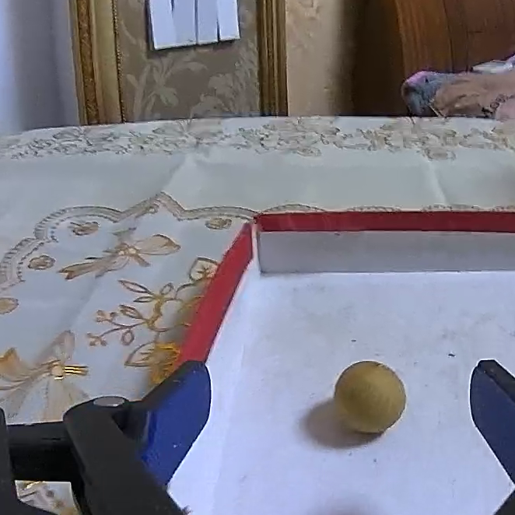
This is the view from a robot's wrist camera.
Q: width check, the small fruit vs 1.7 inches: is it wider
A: no
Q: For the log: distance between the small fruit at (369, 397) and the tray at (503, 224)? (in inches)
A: around 5.9 inches
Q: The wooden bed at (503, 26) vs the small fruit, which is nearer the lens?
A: the small fruit
